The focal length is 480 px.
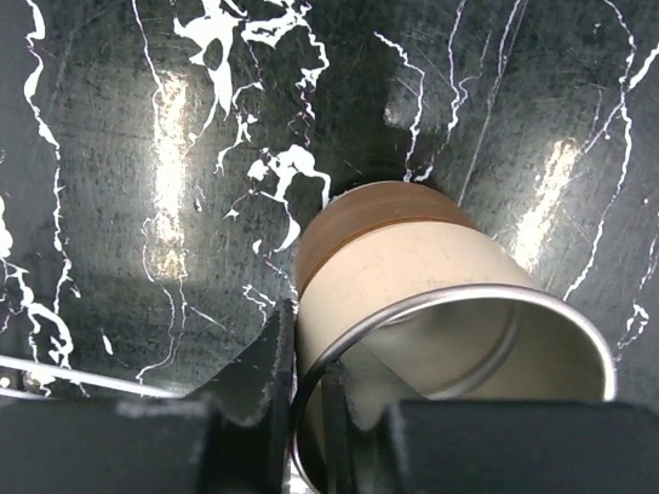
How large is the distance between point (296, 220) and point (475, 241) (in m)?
0.080

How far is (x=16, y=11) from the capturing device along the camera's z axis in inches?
5.95

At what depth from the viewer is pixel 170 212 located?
0.181 meters

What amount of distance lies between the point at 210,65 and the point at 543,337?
0.446 feet

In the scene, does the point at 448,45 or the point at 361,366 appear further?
the point at 448,45

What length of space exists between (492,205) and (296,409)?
0.370 ft

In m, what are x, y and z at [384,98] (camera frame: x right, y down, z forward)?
(0.019, -0.051, 0.163)

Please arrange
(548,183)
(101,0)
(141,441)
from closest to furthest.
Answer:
(141,441), (101,0), (548,183)

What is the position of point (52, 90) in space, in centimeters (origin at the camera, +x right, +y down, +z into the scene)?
(-9.6, -5.5, 16.1)

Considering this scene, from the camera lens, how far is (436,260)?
0.352ft

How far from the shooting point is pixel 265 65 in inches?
6.24

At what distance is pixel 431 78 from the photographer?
0.160m

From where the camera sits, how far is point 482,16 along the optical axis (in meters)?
0.153

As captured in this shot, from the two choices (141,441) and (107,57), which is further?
(107,57)

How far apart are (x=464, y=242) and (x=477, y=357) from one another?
6.1 centimetres

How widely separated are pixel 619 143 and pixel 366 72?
0.093 metres

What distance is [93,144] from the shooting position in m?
0.169

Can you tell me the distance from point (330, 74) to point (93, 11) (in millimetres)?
79

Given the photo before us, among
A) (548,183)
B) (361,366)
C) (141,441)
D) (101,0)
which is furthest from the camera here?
(548,183)

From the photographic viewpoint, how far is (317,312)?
4.53 inches

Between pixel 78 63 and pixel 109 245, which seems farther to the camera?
pixel 109 245

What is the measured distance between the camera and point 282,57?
0.517 feet

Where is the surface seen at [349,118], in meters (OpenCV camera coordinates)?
(0.007, -0.045, 0.166)
